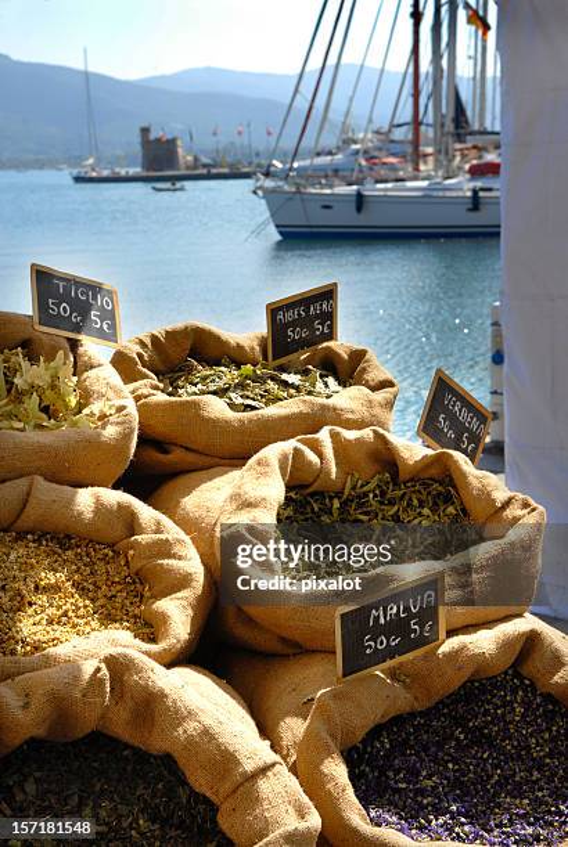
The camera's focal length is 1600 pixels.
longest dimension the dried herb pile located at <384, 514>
26 centimeters
